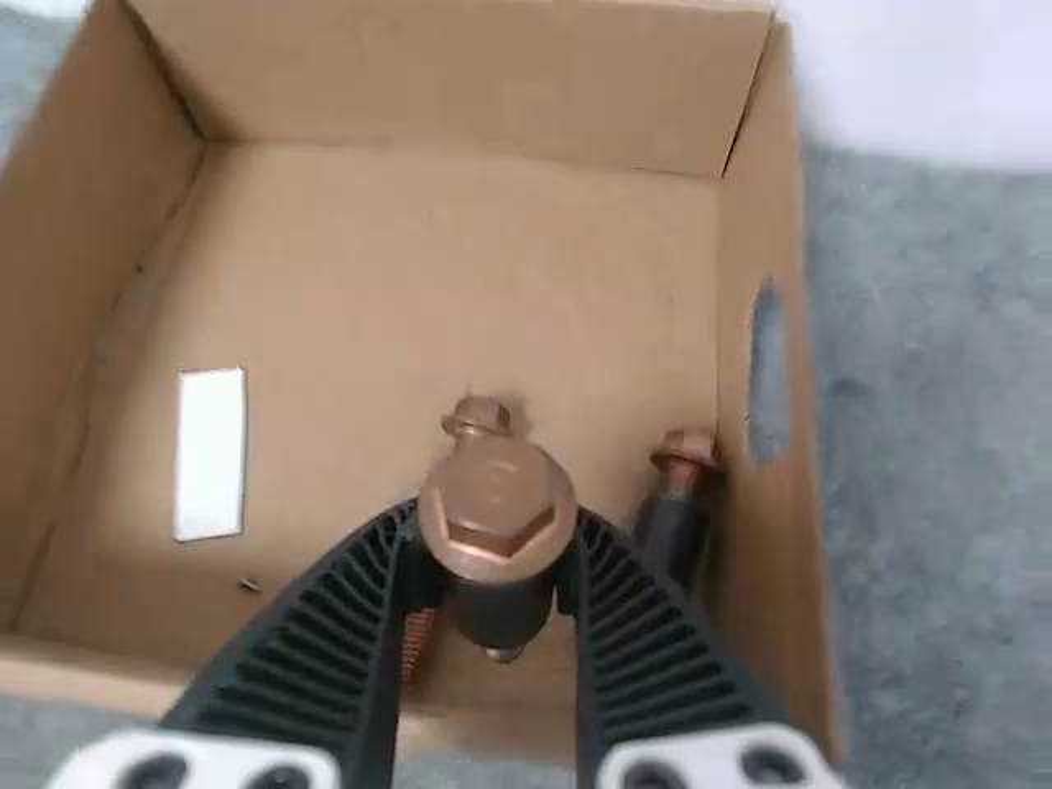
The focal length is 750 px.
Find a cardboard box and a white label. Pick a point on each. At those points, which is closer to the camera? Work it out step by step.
Cardboard box: pixel (413, 99), depth: about 25.1 cm
White label: pixel (207, 452), depth: about 22.1 cm
Compare the depths: 22.1 < 25.1
Answer: white label
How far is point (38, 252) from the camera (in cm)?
20.3
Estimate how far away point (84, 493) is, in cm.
21.7
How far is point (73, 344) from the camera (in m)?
0.222
